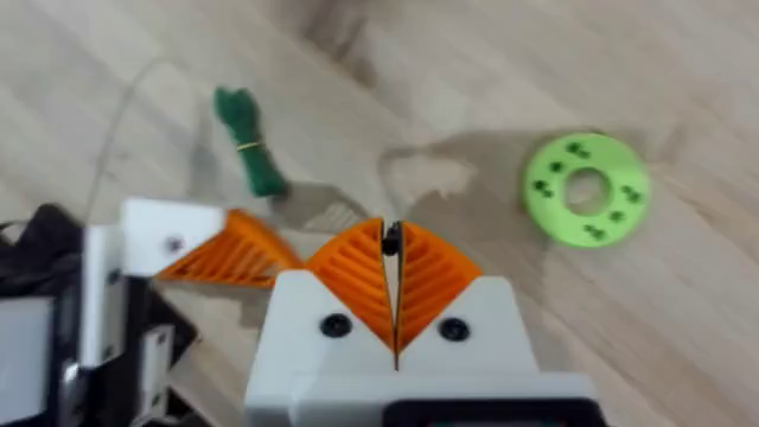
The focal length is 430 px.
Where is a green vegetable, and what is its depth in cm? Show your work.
Pixel: (249, 140)
Edge pixels: (226, 86), (275, 196)
Span in the image = sqrt((275 - 226)**2 + (196 - 86)**2) = 120 px
Physical span ~ 10.0 cm
Distance from the camera = focal length * physical span / span in the image = 430 * 10.0 / 120 = 35.8 cm
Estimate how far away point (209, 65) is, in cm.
39.1
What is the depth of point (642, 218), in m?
0.347
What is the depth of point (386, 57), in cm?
36.5
